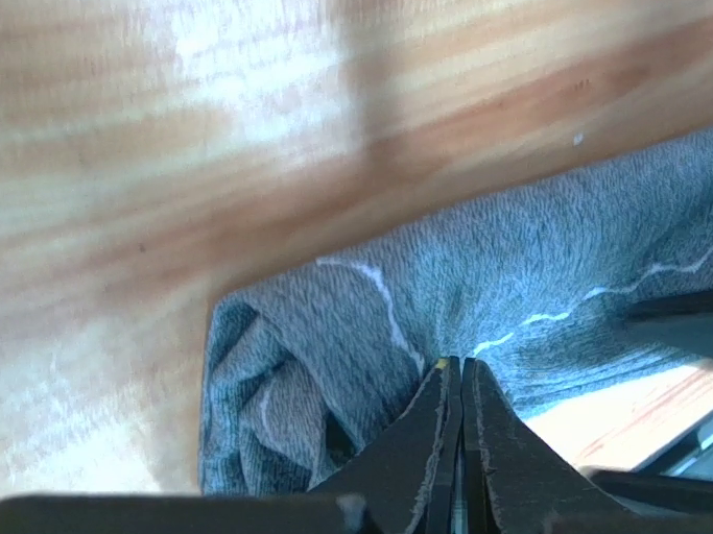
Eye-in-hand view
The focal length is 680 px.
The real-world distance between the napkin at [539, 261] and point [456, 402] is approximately 5.4 cm.
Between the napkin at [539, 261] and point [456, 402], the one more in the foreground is point [456, 402].
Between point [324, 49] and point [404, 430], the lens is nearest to point [404, 430].
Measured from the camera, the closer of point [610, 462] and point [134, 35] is point [134, 35].
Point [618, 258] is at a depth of 16.6 cm.
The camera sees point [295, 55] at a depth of 12.1 cm.
